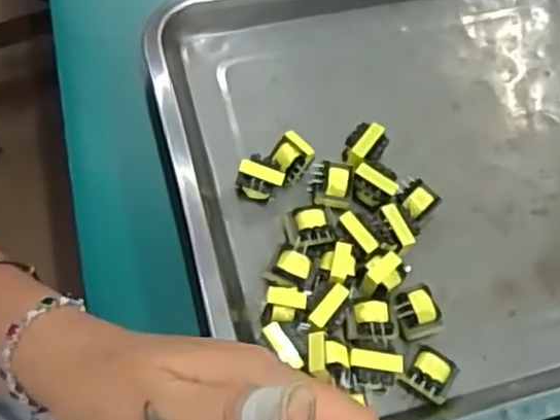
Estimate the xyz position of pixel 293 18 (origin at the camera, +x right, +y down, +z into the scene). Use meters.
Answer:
(0.009, -0.122, 0.419)

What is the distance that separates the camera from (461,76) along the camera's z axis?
1.383 ft

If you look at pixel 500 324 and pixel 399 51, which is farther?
pixel 399 51

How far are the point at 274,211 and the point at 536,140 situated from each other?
0.551 feet

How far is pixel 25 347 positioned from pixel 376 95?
0.247 meters

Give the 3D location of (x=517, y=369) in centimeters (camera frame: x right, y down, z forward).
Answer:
(11.8, 7.9, 34.0)

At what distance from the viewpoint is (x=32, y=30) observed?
110.9 centimetres

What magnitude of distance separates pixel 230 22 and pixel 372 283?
0.616ft

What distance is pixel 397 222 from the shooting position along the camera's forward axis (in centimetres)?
35.1

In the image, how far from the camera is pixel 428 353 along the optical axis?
322 mm

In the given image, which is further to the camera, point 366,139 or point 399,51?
point 399,51

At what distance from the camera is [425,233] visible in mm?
367

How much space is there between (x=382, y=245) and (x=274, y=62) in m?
0.139

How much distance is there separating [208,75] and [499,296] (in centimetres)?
21.0

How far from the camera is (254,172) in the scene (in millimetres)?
356

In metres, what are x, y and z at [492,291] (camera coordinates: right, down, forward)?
(0.113, 0.043, 0.361)

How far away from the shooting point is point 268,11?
41.4cm

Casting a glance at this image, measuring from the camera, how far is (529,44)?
1.434 ft

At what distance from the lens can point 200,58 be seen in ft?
1.331

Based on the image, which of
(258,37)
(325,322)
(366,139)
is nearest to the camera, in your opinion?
(325,322)

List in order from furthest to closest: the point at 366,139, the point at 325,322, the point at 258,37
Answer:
the point at 258,37 > the point at 366,139 > the point at 325,322

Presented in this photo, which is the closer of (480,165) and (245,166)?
(245,166)

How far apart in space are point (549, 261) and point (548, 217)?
0.090 ft
